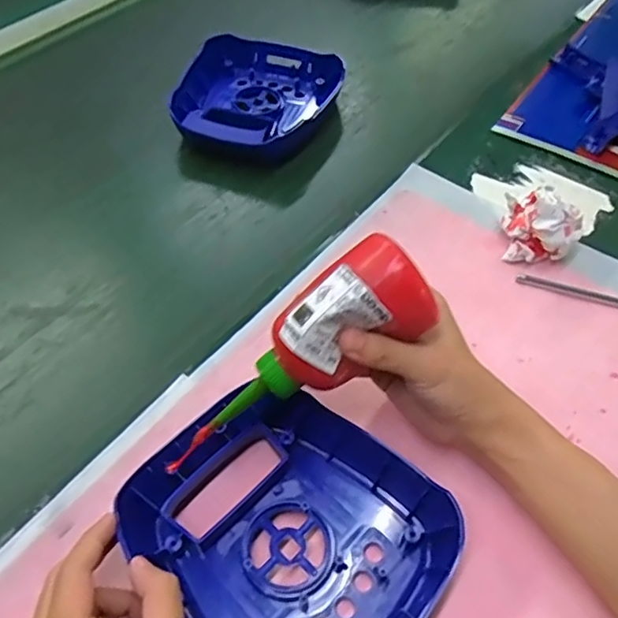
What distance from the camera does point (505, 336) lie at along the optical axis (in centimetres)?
47.8

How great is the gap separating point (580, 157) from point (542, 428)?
365 millimetres

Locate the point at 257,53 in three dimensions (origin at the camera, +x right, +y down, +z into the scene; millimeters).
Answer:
(-61, -304, 716)

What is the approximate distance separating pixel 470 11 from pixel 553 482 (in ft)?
2.254

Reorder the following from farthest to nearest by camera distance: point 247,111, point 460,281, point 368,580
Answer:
point 247,111 → point 460,281 → point 368,580

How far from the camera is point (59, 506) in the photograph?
393 mm

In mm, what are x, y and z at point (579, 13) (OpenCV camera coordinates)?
(361, -394, 804)

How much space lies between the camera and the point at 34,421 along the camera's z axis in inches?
17.94

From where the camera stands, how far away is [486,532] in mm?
383

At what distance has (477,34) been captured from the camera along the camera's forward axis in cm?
78.5

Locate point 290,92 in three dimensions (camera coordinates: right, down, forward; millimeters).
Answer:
(-21, -251, 697)

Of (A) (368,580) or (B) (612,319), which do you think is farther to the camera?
(B) (612,319)

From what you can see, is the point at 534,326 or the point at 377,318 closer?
the point at 377,318

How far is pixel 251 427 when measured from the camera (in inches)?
16.14

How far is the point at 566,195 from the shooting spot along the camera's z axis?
585mm

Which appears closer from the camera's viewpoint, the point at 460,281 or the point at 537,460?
the point at 537,460

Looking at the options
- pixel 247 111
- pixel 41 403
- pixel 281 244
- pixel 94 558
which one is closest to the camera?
pixel 94 558

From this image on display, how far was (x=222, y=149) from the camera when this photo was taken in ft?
2.105

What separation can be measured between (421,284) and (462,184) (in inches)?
11.52

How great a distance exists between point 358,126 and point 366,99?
5.7 centimetres

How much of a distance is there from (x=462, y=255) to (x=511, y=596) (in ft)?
0.924

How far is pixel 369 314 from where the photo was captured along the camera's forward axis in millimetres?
341

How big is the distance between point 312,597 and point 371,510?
0.214 feet
